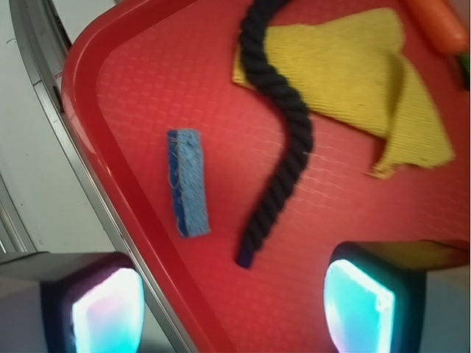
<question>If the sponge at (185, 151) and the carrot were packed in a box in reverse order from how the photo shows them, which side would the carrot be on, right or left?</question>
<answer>left</answer>
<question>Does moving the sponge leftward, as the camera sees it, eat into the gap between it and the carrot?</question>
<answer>no</answer>
